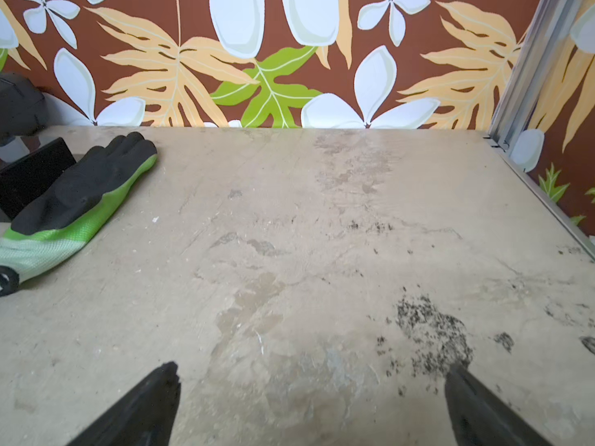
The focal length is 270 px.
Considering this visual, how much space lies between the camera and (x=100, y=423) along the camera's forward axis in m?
0.070

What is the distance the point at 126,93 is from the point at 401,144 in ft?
1.537

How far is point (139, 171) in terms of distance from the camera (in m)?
0.334

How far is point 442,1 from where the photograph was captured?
1.232ft

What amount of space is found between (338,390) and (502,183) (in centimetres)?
30.0

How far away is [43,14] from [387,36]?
51.8cm

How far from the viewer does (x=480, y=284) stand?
0.218m

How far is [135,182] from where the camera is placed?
34.6cm

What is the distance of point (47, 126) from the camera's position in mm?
488

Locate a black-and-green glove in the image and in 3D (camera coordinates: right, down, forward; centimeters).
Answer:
[64,210], at (-23.1, -1.1, 28.1)

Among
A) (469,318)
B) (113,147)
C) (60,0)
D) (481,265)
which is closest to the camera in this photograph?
(469,318)

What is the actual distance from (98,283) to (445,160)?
403 mm

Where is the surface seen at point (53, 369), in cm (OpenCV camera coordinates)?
(-15.9, 8.9, 18.4)

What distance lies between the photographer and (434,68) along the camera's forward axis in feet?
1.387

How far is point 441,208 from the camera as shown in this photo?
11.38 inches

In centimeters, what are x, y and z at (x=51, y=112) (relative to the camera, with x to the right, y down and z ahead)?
(-45.3, -18.9, 52.2)

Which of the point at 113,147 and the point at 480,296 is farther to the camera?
the point at 113,147

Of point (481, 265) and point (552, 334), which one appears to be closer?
point (552, 334)
